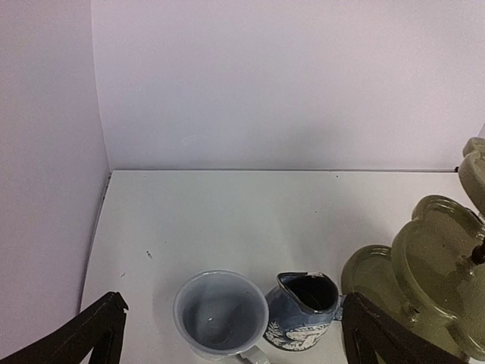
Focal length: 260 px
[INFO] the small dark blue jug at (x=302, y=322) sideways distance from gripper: 2.8 inches right
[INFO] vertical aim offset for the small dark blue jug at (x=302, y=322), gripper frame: 5.9 inches down
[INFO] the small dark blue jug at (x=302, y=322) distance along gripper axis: 3.4 inches
